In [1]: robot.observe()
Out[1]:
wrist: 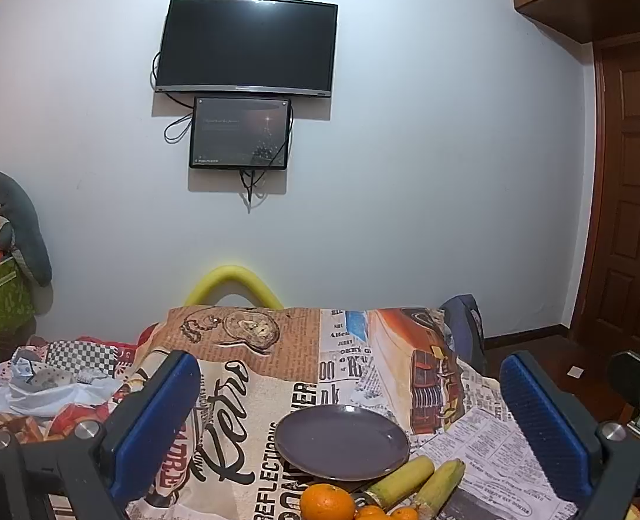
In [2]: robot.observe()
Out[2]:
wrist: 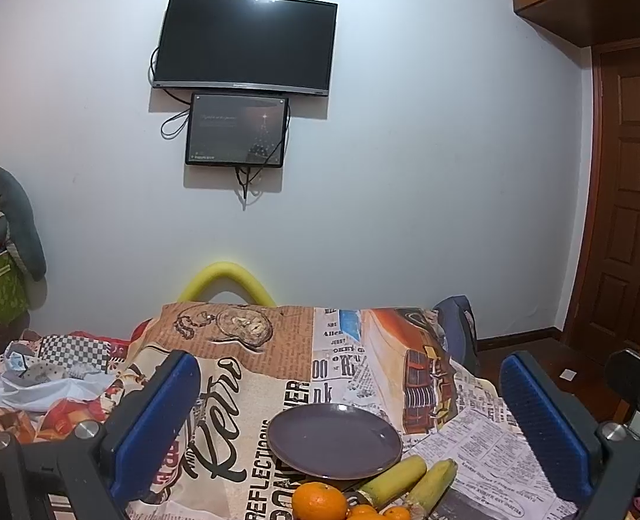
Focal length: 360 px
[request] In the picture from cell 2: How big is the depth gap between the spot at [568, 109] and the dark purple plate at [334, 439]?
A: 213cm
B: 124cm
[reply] B
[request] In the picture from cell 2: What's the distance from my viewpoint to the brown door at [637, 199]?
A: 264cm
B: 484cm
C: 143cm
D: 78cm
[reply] C
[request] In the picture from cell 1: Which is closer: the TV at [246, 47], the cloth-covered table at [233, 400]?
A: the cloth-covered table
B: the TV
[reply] A
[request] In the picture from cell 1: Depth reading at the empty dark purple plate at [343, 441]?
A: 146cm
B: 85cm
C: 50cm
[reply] C
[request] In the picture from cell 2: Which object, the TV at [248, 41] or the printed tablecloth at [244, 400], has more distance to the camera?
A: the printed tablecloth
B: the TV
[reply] B
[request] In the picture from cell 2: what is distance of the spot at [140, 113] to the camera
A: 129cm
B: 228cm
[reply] A
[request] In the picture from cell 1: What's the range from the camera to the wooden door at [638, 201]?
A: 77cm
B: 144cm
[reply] B
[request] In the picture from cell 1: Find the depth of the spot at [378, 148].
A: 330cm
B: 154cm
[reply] B
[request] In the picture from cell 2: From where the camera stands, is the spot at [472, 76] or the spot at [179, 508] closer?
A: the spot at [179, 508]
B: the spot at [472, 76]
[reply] A
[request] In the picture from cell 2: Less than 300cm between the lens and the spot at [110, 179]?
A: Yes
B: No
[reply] A
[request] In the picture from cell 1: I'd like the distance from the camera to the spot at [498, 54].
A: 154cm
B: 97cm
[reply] A
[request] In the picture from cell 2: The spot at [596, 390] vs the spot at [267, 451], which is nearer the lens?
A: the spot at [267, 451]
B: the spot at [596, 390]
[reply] A
